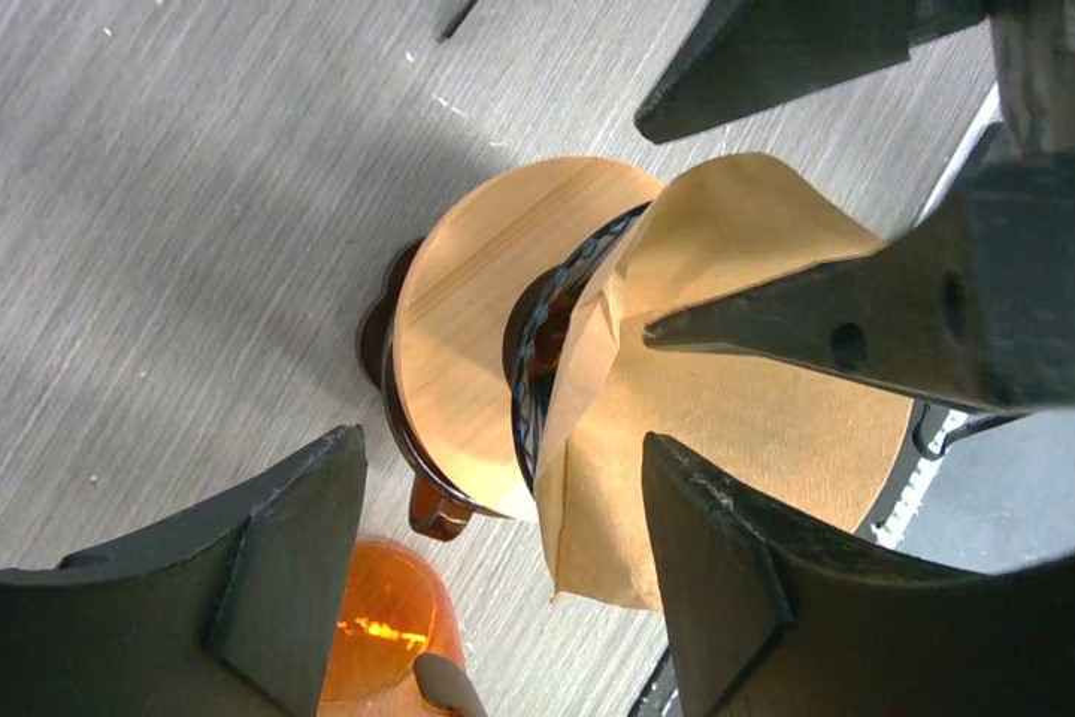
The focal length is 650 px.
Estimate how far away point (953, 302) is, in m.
0.064
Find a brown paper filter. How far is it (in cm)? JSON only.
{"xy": [799, 432], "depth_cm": 17.3}
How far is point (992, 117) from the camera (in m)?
0.399
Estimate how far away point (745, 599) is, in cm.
8.3
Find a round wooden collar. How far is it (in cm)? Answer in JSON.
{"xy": [523, 220], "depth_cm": 19.6}
